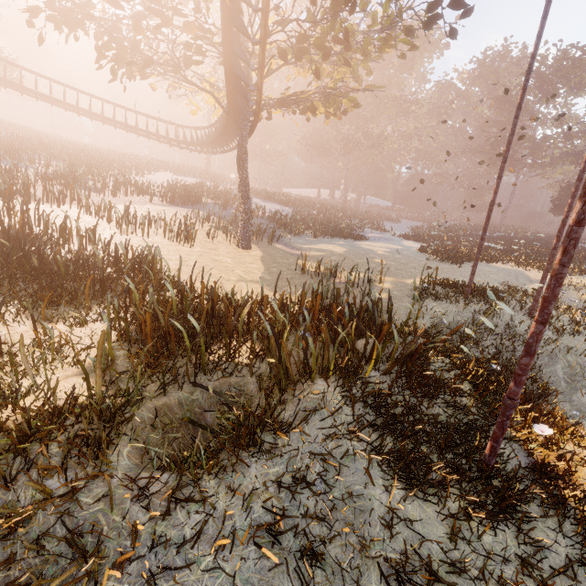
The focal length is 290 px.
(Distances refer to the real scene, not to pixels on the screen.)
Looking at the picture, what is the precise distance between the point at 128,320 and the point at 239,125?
37.9ft

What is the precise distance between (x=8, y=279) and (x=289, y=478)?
29.4 ft

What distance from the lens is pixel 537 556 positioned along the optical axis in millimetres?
4172

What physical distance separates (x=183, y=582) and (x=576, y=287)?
2202cm

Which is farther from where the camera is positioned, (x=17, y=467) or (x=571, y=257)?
(x=571, y=257)

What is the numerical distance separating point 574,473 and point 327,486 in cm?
500

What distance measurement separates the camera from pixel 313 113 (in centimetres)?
1561

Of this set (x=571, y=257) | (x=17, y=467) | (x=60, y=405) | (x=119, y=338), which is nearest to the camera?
(x=17, y=467)

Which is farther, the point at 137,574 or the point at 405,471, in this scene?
the point at 405,471

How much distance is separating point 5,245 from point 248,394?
353 inches

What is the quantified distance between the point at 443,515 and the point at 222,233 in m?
16.5

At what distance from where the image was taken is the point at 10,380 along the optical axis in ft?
16.8

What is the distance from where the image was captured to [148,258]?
941cm

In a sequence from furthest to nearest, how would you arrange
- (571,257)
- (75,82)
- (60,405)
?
(75,82) → (60,405) → (571,257)

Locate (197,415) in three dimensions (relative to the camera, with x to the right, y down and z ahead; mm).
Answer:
(-1712, 2187, 5242)

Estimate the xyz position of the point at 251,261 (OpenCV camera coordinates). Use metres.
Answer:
(-2.04, -1.55, 14.34)

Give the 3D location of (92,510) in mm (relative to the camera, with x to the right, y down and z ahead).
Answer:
(-2047, 2225, 2998)

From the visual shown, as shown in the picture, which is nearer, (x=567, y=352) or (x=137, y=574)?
(x=137, y=574)

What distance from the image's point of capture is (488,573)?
154 inches

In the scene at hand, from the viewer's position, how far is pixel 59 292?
7609 millimetres

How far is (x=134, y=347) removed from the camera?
6.28m

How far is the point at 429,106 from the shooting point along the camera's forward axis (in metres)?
68.8

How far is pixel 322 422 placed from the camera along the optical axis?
14.9 ft
